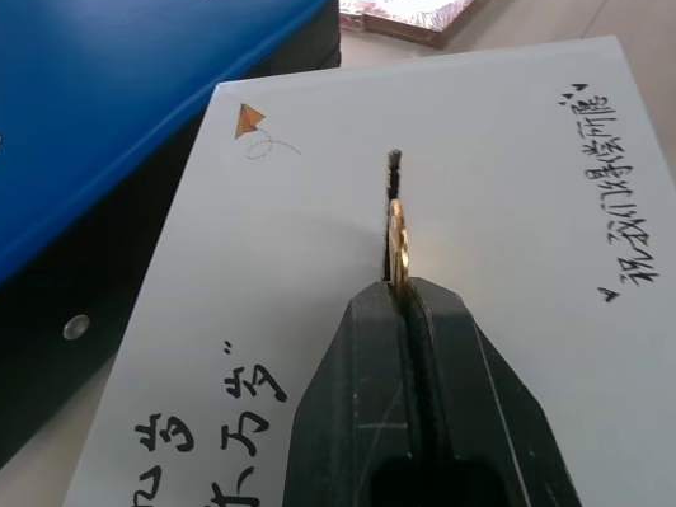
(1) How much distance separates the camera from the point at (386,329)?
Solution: roughly 7.2 cm
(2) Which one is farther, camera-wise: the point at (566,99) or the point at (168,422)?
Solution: the point at (566,99)
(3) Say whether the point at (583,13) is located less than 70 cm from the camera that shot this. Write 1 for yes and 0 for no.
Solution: 1
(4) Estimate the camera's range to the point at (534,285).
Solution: roughly 10.4 cm
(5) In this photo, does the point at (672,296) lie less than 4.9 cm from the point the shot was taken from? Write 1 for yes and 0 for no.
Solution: 0
